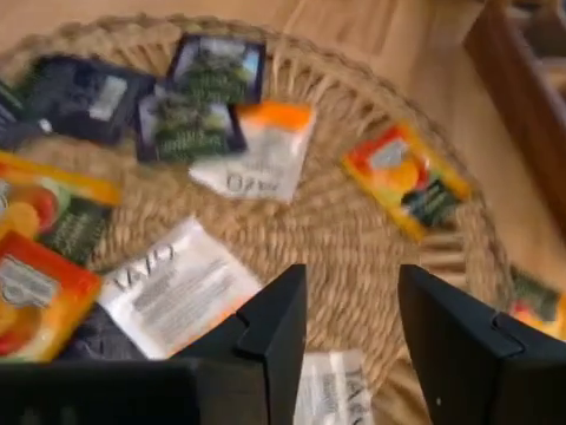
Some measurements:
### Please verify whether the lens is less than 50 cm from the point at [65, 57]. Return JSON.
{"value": true}

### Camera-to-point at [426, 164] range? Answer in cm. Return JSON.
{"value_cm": 27.1}

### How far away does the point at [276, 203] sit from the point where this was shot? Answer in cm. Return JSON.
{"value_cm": 23.9}

